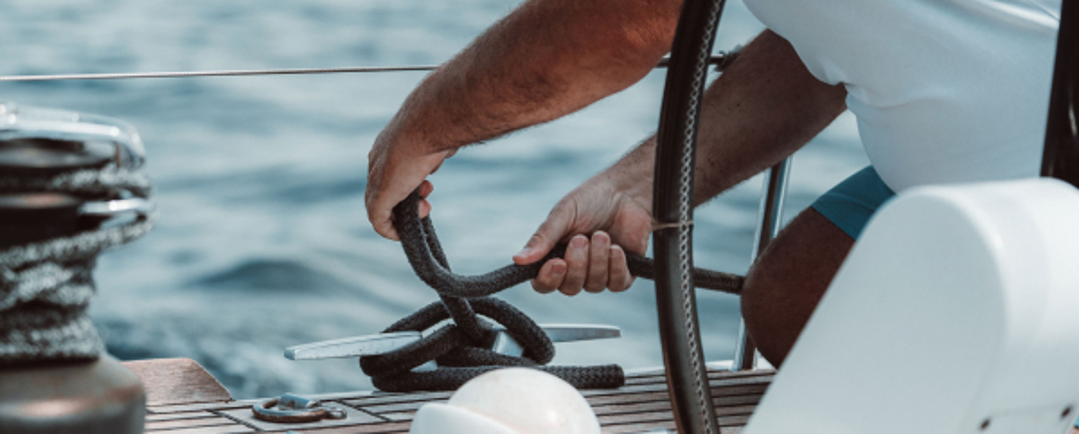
[request] Next: depth of the deck cleat at x=407, y=339 minus depth of the surface at x=993, y=45. Use cm. Tell me briefly.
[reply] Roughly 27 cm.
[request] camera to the surface at x=723, y=175 distance pls
Use cm. Answer in a sentence.
[reply] The camera is 153 cm from the surface at x=723, y=175.
[request] please estimate depth for the surface at x=588, y=6
Use cm. Tell me briefly.
[reply] Maybe 126 cm.
[request] Depth estimate for the surface at x=35, y=159, please. Use cm. Tell me briefly.
[reply] Somewhere near 78 cm.
[request] how far apart the surface at x=35, y=159 and the surface at x=993, y=45
Use cm. Tell me briefly.
[reply] 64 cm
[request] Estimate the real-world distance between the surface at x=588, y=6 and the deck cleat at x=407, y=339. Use cm. Tell me briefly.
[reply] Straight line: 32 cm.
